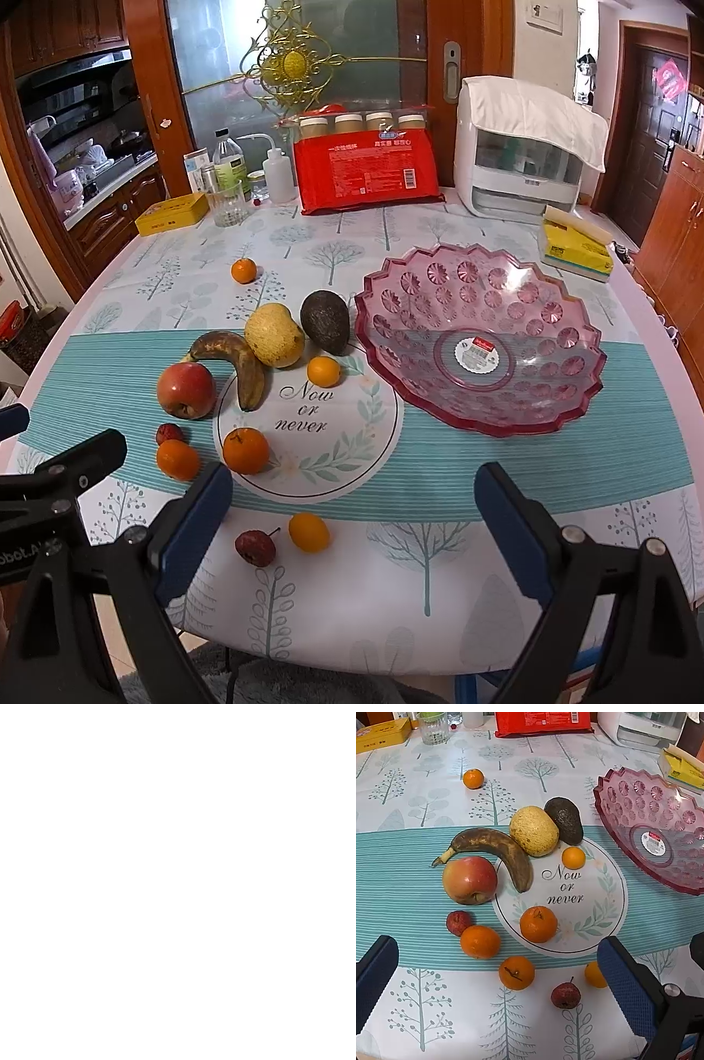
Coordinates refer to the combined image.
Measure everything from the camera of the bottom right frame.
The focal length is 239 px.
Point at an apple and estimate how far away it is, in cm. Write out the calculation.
Location: (469, 880)
Edge pixels: (442, 886), (496, 875)
Size in the image = sqrt((496 - 442)**2 + (886 - 875)**2) = 55 px
True size ~ 6.6 cm
Distance = focal length * true size / size in the image = 239 * 6.6 / 55 = 28.7 cm
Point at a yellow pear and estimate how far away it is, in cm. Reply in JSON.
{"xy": [534, 830], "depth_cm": 30.8}
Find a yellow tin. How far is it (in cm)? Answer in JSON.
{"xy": [380, 735], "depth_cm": 55.4}
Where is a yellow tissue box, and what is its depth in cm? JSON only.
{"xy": [683, 770], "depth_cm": 43.7}
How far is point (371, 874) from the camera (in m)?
0.346
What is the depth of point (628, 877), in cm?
33.4
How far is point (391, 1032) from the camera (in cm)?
22.4
